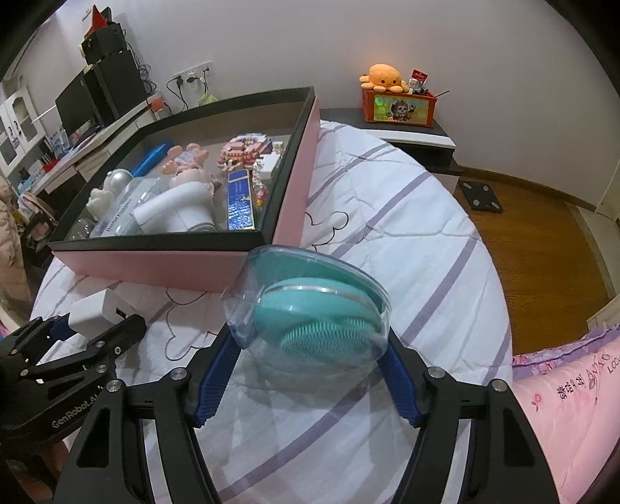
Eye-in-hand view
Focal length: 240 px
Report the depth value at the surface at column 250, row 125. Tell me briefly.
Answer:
26.4 centimetres, roughly.
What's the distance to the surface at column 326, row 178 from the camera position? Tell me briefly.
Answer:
Somewhere near 20.1 centimetres.
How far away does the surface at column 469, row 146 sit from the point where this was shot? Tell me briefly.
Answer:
Approximately 106.8 centimetres.
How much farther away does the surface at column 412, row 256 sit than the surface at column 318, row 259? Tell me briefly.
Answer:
6.1 centimetres more distance.
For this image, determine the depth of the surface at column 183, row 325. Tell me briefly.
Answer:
14.0 centimetres from the camera.
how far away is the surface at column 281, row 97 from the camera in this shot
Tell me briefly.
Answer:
Depth: 23.4 centimetres.
